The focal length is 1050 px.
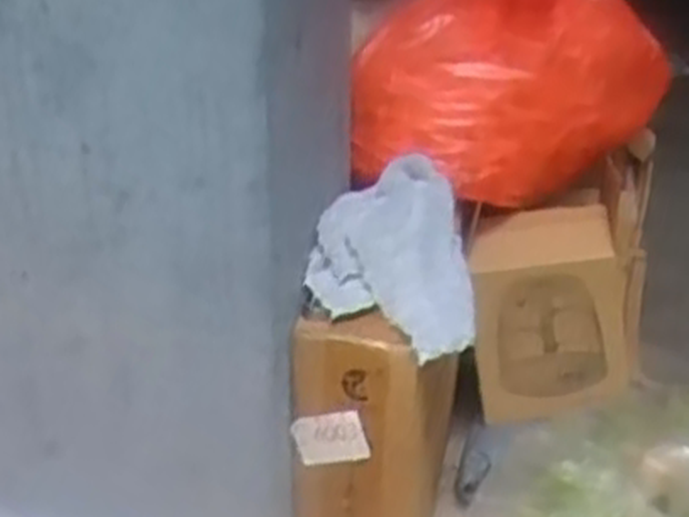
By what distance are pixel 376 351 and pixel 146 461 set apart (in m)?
0.220

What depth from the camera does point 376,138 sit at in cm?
105.7

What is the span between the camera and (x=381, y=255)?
83.5cm

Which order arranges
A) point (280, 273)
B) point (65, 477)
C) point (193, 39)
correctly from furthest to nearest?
point (65, 477) > point (280, 273) > point (193, 39)

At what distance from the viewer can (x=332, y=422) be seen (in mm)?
824

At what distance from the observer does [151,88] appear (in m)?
0.702

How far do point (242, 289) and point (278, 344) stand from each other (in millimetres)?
56

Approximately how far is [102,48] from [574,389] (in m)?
0.627

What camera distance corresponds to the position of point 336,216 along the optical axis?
910 mm

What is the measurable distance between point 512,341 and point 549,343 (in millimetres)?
39

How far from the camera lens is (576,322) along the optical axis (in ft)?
3.493

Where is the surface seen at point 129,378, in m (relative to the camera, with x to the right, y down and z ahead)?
(-0.168, 0.094, 0.835)

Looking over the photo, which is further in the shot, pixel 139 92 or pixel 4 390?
pixel 4 390

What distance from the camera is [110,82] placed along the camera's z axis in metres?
0.712

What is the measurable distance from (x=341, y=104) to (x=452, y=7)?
0.478 ft

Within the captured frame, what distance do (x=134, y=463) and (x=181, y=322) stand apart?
143mm

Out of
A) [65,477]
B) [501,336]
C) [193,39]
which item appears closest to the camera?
[193,39]

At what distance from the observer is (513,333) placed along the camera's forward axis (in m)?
1.076

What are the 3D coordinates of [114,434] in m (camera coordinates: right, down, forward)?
(-0.185, 0.142, 0.859)

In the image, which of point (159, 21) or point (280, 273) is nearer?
point (159, 21)

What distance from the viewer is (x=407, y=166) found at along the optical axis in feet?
3.204

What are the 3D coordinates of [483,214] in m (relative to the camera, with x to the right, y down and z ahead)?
(0.146, -0.046, 1.106)

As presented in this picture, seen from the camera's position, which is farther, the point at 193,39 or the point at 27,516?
the point at 27,516
